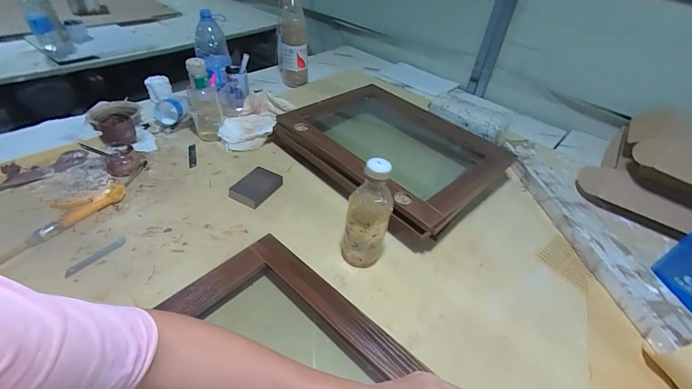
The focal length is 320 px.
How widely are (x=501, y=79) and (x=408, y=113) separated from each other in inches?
17.65

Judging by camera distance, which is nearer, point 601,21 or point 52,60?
point 601,21

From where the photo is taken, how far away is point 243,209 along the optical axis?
2.270ft

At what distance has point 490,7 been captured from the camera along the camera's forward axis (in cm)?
106.0

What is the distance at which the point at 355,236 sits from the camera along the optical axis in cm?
54.7

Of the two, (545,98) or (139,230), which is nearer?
(139,230)

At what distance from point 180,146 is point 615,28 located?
1.206 m

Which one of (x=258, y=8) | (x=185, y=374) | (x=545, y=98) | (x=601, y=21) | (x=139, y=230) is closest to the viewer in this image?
(x=185, y=374)

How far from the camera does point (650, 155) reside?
0.734 metres

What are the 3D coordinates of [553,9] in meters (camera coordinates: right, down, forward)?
(0.600, -0.534, 0.935)

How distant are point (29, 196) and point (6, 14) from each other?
1.118m

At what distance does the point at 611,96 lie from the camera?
97.0cm

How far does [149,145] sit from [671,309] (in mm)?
1131

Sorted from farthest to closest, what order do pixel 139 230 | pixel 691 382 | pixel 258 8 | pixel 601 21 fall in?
pixel 258 8 > pixel 601 21 > pixel 139 230 > pixel 691 382

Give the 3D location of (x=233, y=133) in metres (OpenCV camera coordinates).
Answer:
(-0.309, -0.167, 0.885)

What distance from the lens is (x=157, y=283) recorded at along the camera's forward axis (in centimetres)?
54.8

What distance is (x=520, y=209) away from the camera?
2.511 ft

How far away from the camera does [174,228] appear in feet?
2.080

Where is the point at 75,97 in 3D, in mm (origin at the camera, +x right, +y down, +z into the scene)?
(-1051, -377, 1258)

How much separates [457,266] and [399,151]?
0.642m

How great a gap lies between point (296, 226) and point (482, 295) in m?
0.375

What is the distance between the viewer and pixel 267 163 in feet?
2.716
